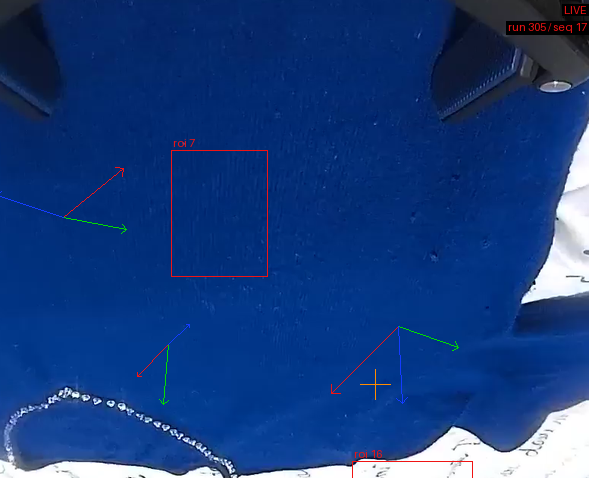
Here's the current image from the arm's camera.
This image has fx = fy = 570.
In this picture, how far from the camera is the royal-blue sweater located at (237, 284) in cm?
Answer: 22.0 cm
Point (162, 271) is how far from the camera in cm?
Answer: 21.1 cm
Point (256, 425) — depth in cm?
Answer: 34.1 cm
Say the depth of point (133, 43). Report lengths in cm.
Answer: 13.7 cm
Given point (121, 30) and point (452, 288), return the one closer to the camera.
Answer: point (121, 30)
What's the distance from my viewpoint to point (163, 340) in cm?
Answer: 25.5 cm
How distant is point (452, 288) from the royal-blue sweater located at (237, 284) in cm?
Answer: 8.7 cm
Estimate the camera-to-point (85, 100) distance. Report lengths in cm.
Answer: 14.9 cm
